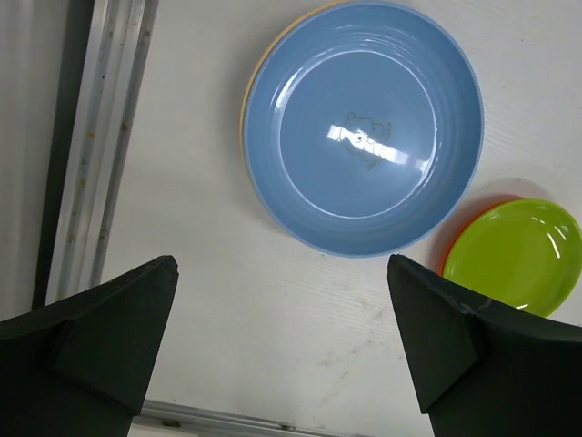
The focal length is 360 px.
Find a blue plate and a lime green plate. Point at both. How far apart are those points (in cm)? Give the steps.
Blue plate: at (362, 122), depth ≈ 30.2 cm
Lime green plate: at (518, 255), depth ≈ 36.9 cm
Gap in the image plane ≈ 21.3 cm
Depth gap = 36.9 - 30.2 = 6.7 cm
Straight-line distance = √(gap in the image plane² + depth gap²) = √(21.3² + 6.7²) = 22.3 cm
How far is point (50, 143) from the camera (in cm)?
32.4
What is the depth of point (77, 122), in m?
0.312
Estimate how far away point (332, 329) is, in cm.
37.9
